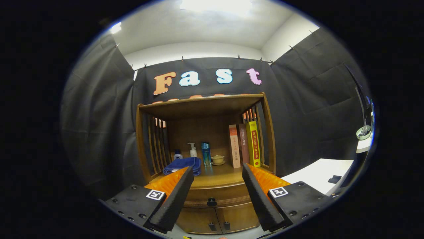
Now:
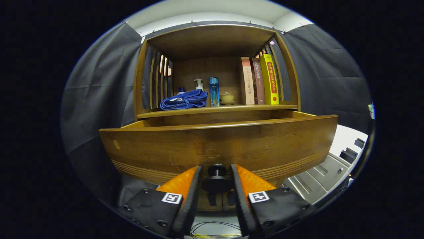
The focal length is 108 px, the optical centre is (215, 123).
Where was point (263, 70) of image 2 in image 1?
[248, 138]
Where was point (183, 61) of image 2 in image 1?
[175, 121]
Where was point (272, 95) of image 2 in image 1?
[255, 160]
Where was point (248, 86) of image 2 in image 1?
[235, 154]
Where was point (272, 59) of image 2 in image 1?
[256, 125]
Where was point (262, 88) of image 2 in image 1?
[247, 153]
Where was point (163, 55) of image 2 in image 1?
[157, 118]
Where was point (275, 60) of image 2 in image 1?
[259, 129]
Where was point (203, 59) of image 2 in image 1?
[194, 120]
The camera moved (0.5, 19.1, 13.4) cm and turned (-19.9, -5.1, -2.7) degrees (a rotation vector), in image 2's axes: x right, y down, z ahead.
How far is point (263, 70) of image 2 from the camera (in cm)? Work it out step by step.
In image 1: (248, 138)
Lens distortion: too large to triangulate
Estimated depth ~ 41.9 cm
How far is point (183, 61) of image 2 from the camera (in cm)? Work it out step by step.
In image 1: (175, 121)
Lens distortion: too large to triangulate
Estimated depth ~ 60.6 cm
